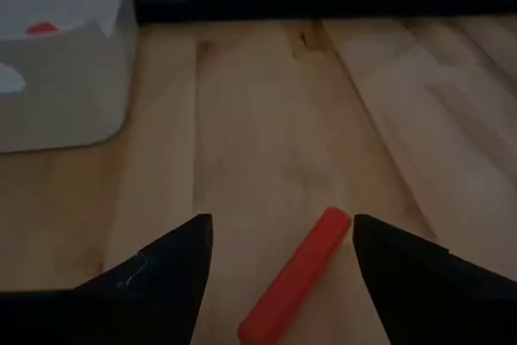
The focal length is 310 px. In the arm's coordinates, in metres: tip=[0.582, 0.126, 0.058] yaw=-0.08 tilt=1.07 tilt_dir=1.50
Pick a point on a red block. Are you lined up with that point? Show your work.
Red block: at (297, 276)
Spot straight below the gripper: (281, 275)
Error right in the image ≈ 0.007 m
Error up in the image ≈ 0.000 m
Image right, in the arm's axes = (cos(yaw), sin(yaw)) = (cos(-0.08), sin(-0.08)) = (0.997, -0.080)
Image up, in the arm's axes = (-sin(yaw), cos(yaw)) = (0.080, 0.997)
Move = error right · image right + error up · image up = 0.007 · (0.997, -0.080) + 0.000 · (0.080, 0.997) = (0.007, -0.001) m
Target = tip + move = (0.582, 0.126) + (0.007, -0.001) = (0.589, 0.125) m
Length of the move = √(0.007² + (-0.001)²) = 0.007 m
Lined up (within 0.02 m)? 0.007 < 0.02, so yes
